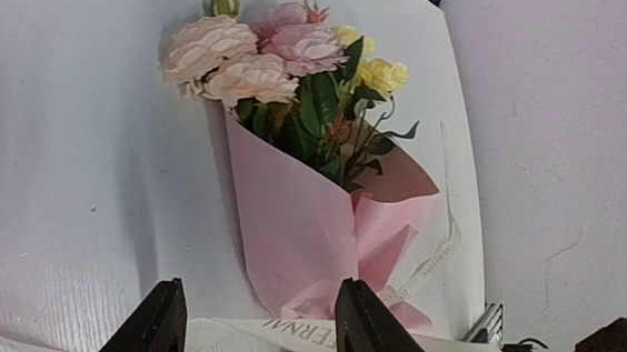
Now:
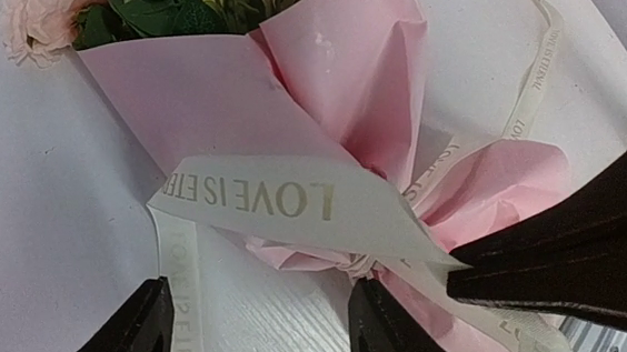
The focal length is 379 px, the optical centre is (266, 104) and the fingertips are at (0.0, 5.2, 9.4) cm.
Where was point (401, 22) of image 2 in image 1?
[410, 226]
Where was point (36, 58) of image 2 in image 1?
[186, 89]
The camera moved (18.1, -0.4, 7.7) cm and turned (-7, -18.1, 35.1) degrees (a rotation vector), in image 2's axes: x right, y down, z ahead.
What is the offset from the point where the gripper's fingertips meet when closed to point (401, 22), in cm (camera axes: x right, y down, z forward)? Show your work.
In image 1: (410, 226)
Lens distortion: too large to triangulate
Estimated depth: about 19.0 cm
Right of the camera: about 7.2 cm
Down from the camera: about -4.3 cm
From the fingertips = (right, down, depth) - fingertips = (7.2, -4.3, 19.0) - (0.0, 5.2, 9.4) = (7.2, -9.5, 9.6) cm
Between the fingers? no
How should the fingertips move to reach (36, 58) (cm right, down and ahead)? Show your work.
In image 1: (186, 89)
Lens distortion: too large to triangulate
Estimated depth: about 23.0 cm
Right of the camera: about -16.1 cm
Down from the camera: about -3.2 cm
From the fingertips = (right, down, depth) - fingertips = (-16.1, -3.2, 23.0) - (0.0, 5.2, 9.4) = (-16.1, -8.4, 13.6) cm
Between the fingers? no
